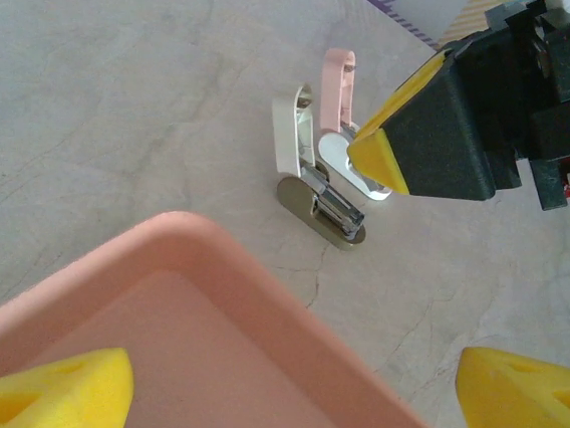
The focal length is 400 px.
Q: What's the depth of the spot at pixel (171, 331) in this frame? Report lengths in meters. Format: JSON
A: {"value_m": 0.181}
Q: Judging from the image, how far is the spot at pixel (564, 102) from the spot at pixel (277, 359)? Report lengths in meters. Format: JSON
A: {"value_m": 0.155}
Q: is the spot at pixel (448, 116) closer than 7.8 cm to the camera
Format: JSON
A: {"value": false}
